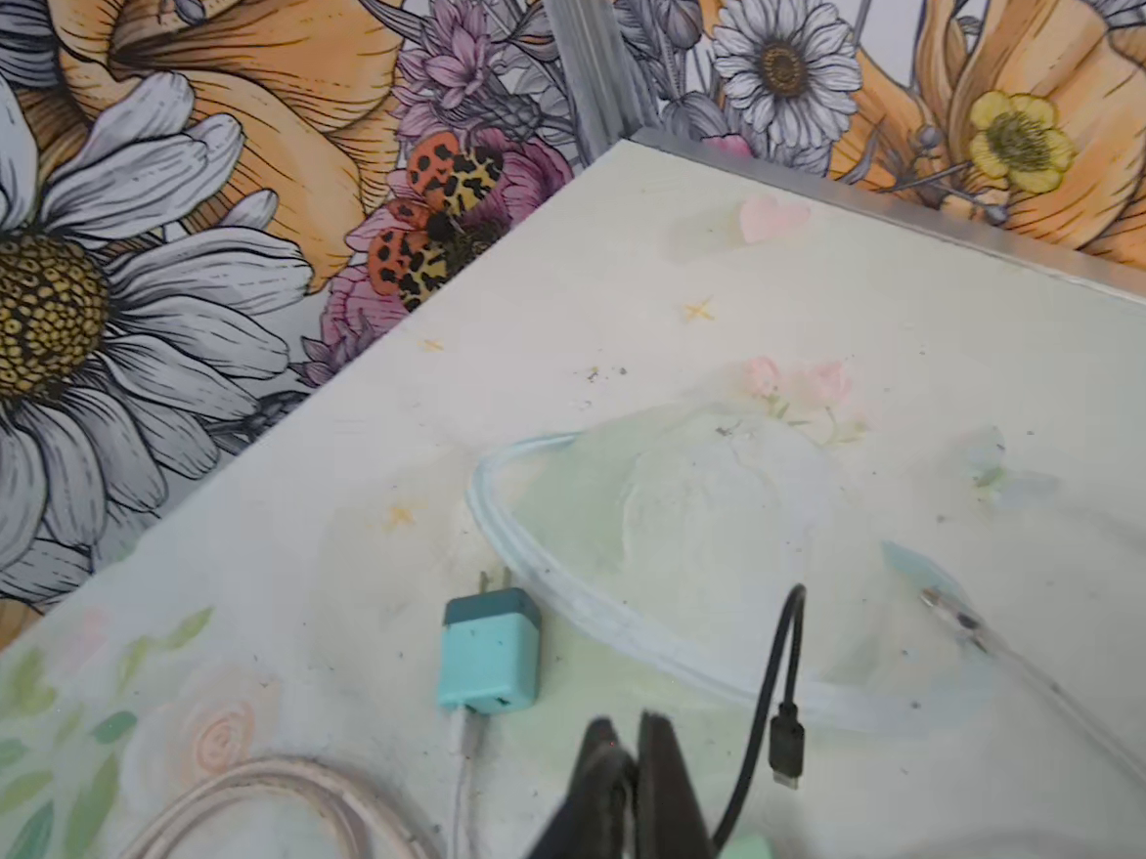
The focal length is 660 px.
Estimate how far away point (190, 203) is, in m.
0.44
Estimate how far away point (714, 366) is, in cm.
39.5
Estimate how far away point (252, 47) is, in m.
0.43
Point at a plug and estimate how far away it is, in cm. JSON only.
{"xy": [494, 623], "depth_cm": 30.0}
